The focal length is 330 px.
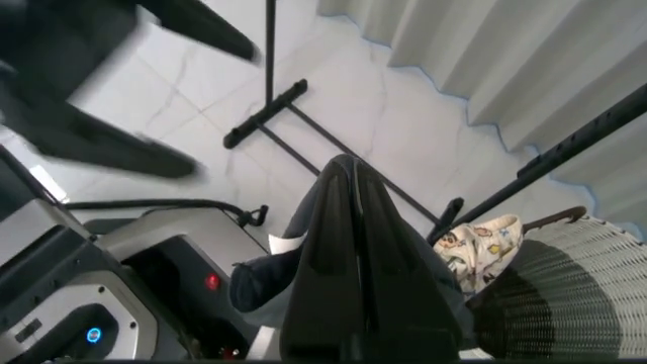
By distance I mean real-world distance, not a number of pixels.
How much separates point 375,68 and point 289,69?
0.37 metres

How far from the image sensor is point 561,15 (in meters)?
0.93

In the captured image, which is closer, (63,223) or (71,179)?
(63,223)

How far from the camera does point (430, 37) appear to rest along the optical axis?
4.199 feet

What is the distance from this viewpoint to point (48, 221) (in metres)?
0.41

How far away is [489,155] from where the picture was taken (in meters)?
1.28

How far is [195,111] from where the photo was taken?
114.3cm

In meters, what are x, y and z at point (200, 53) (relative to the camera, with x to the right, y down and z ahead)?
(-0.471, -0.501, 1.271)

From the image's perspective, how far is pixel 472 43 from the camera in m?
1.16

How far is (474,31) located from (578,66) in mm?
334

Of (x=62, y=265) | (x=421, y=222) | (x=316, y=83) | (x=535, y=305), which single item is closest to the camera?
(x=62, y=265)

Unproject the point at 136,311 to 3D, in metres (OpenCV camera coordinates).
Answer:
(-0.228, 0.162, 0.400)

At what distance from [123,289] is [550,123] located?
1.33m

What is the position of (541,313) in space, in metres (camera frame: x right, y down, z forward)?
(0.593, 0.358, 0.870)

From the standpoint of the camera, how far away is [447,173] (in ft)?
3.98

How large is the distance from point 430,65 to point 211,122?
0.92 m

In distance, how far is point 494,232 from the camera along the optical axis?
20.21 inches

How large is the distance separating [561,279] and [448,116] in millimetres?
745

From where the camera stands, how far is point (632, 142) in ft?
3.34

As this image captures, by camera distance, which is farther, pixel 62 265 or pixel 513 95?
pixel 513 95

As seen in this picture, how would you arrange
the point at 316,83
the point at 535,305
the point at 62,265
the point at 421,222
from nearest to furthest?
the point at 62,265 → the point at 535,305 → the point at 421,222 → the point at 316,83

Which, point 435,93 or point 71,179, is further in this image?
point 435,93

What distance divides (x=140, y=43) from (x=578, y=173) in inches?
68.04
